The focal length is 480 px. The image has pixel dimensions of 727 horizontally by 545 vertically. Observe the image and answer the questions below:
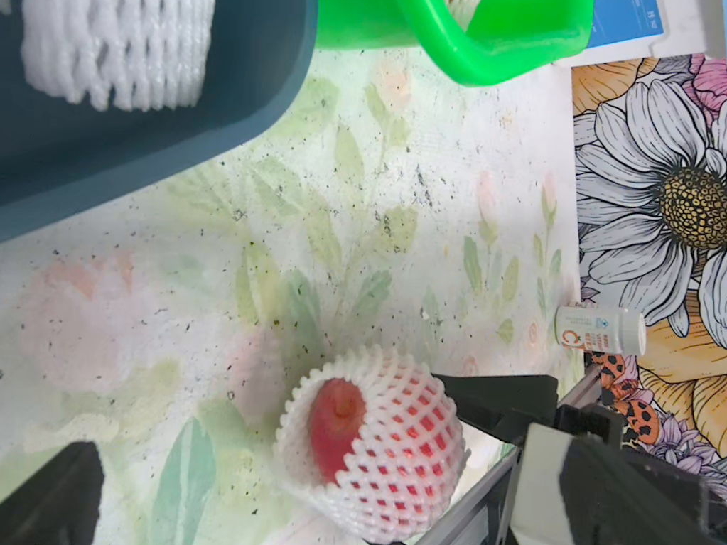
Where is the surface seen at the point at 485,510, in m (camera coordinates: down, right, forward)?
(0.172, 0.095, 0.415)

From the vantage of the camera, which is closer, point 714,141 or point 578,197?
point 714,141

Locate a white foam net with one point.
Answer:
(398, 451)

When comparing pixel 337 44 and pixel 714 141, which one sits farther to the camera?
pixel 714 141

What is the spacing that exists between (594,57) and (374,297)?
424 mm

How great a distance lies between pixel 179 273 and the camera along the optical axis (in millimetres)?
181

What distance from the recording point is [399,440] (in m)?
0.20

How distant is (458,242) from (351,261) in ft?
0.44

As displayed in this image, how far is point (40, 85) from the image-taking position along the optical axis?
97 mm

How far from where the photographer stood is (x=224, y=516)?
0.672 ft

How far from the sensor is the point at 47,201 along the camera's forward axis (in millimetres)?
85

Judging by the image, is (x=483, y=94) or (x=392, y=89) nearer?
(x=392, y=89)

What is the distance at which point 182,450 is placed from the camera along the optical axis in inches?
7.35

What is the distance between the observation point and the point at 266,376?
0.22m

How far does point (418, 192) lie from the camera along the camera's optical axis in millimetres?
322

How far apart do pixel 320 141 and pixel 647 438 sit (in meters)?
0.69

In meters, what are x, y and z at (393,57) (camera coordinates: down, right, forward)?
(-0.131, 0.019, 0.294)

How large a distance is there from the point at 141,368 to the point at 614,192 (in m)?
0.71

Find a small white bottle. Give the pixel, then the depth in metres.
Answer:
(601, 331), 0.538 metres
